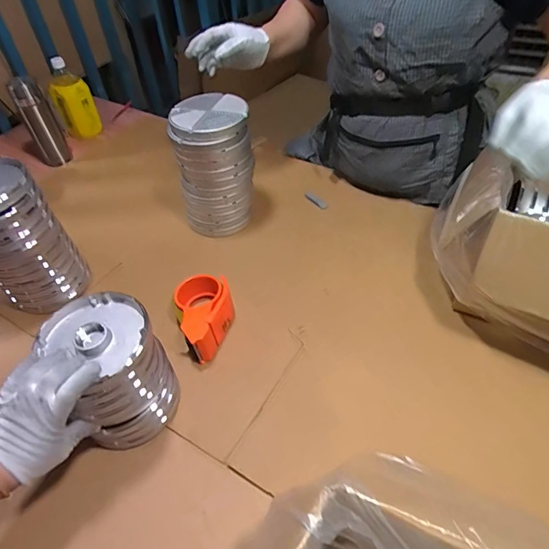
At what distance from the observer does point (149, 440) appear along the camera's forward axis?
1.813 ft

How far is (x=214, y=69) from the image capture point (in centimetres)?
74.2

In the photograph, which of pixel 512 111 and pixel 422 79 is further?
pixel 422 79

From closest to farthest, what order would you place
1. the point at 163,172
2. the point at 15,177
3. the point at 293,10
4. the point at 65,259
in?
the point at 15,177 < the point at 65,259 < the point at 293,10 < the point at 163,172

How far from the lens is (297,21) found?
79.6 cm

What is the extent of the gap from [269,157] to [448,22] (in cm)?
47.3

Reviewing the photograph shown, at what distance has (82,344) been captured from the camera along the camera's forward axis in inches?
18.86

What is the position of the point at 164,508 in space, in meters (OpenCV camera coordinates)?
(-0.135, 0.287, 0.500)

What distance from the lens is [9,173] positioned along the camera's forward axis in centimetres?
58.5

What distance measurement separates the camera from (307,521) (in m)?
0.303

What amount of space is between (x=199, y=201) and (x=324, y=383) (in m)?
0.400

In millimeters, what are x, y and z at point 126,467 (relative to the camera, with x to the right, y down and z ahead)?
(-195, 255, 539)

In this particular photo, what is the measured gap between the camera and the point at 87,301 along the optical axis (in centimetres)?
53.2

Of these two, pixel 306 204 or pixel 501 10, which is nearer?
pixel 501 10

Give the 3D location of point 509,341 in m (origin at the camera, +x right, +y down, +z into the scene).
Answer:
(0.352, 0.100, 0.613)

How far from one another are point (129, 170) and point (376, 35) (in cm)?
60.6

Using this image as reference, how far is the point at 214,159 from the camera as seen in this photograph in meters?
0.680

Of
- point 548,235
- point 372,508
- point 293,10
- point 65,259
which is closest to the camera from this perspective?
point 372,508

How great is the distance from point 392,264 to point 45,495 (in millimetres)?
628

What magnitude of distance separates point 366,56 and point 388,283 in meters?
0.394

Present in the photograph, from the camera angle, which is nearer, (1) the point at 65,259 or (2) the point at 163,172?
(1) the point at 65,259

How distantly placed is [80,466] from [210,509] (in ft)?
0.597

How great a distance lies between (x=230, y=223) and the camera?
801mm
